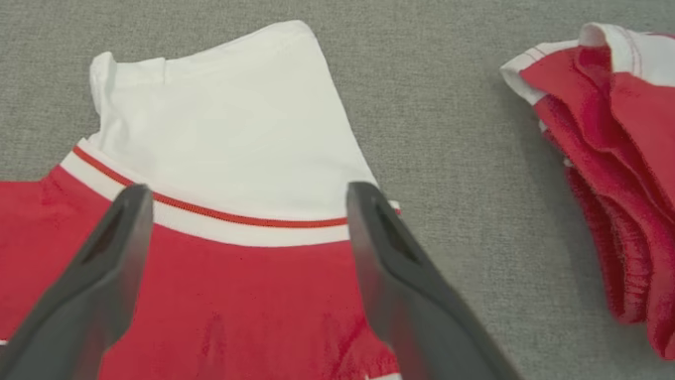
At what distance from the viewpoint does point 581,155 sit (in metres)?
0.231

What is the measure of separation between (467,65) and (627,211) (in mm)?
113

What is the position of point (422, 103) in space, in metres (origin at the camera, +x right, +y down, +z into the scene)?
(0.043, -0.046, 0.269)

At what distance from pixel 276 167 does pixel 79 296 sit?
6.47 inches

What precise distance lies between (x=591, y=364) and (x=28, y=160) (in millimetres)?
273

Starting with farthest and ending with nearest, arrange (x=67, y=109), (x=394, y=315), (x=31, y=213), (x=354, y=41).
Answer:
(x=354, y=41) > (x=67, y=109) > (x=31, y=213) > (x=394, y=315)

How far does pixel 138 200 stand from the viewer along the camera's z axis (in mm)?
91

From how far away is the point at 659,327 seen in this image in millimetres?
213

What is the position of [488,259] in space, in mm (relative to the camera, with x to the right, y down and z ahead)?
(66, 31, 244)

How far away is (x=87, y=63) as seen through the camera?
245 millimetres

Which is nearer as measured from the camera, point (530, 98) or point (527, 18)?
point (530, 98)

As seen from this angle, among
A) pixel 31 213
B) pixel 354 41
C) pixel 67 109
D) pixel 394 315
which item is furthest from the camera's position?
pixel 354 41

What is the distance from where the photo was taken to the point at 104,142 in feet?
0.680

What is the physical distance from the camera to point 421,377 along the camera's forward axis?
0.079 m

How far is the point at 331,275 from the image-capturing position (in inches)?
8.56

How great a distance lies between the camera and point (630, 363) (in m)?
0.240

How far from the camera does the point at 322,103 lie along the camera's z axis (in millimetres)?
249

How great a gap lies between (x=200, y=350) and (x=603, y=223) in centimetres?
18.8

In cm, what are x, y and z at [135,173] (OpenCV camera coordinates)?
(-8.9, -0.7, 20.6)

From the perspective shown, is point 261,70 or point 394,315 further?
point 261,70

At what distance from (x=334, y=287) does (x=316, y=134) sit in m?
0.074

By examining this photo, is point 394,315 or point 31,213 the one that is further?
point 31,213

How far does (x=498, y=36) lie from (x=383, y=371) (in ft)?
0.644
